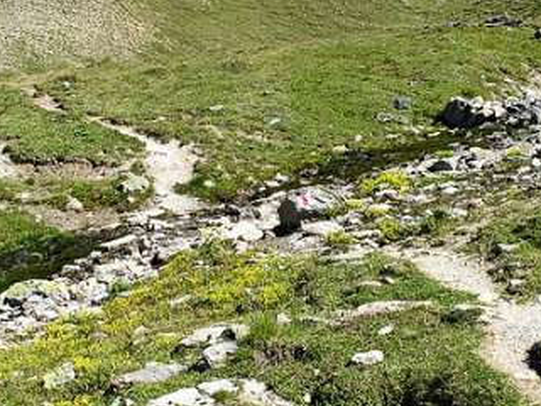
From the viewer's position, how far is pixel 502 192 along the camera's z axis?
27.8 meters

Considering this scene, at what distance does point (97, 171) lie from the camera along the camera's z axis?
135ft

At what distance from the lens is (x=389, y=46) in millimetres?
68653

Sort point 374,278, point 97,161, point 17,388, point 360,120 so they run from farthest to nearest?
point 360,120 > point 97,161 > point 374,278 > point 17,388

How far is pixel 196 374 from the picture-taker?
15.4 meters

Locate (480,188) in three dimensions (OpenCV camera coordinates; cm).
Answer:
(806, -55, 2928)

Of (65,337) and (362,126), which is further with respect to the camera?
(362,126)

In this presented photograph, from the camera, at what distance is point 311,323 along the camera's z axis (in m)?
17.4

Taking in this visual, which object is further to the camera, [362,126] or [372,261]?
[362,126]

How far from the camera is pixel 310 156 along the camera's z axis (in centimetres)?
4387

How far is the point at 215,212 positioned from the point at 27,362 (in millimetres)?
17869

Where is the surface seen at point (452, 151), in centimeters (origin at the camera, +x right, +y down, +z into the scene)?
(948, -269, 3987)

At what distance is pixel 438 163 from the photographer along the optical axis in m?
35.6

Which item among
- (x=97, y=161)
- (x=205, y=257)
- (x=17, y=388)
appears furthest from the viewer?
(x=97, y=161)

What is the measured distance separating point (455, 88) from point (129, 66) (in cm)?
3144

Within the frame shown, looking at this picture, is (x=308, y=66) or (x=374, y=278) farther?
(x=308, y=66)

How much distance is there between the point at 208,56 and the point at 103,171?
36630 millimetres

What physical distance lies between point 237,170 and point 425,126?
14.2 metres

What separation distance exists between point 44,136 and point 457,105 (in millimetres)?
25050

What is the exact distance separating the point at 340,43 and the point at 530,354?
6263 cm

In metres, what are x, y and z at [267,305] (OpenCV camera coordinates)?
(-0.02, 2.47, 19.35)

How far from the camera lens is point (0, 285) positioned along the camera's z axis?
29.0 meters

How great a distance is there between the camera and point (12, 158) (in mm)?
42289
